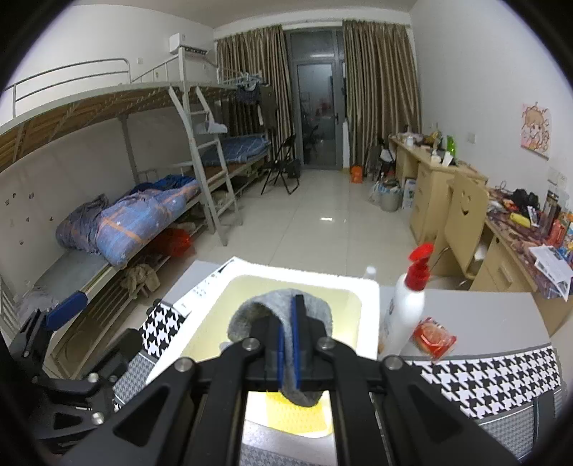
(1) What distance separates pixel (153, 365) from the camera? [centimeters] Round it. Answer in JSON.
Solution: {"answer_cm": 29}
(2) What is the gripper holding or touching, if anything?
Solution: It seems to be holding a crumpled grey piece of cloth.
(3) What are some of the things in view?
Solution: A bunk bed, desks, curtains, a door, an open white box, a bottle and a red packet are in view.
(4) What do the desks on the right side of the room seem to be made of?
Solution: Light-coloured wood
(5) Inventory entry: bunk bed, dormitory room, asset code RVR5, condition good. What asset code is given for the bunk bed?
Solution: RVR5
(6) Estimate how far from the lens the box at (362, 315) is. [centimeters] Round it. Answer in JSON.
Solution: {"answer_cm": 18}
